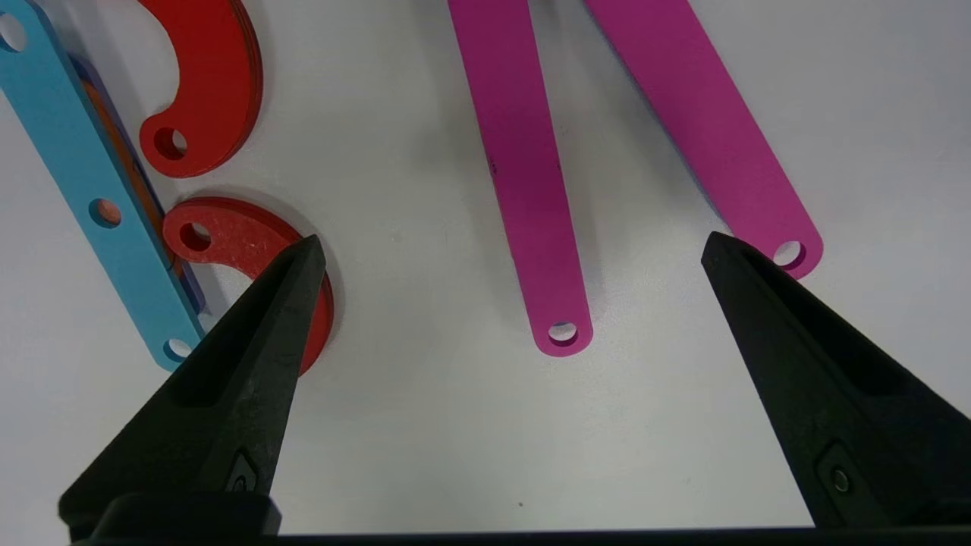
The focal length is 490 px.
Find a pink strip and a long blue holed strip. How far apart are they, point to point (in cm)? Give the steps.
Pink strip: at (494, 25), depth: about 12.6 cm
Long blue holed strip: at (39, 76), depth: about 13.2 cm
Offset in the image plane: about 12.4 cm
Depth offset = 13.2 - 12.6 = 0.6 cm
Straight-line distance = sqrt(offset in the image plane^2 + depth offset^2) = sqrt(12.4^2 + 0.6^2) = 12.4 cm
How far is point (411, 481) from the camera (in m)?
0.204
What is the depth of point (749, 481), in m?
0.199
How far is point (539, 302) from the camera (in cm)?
15.8
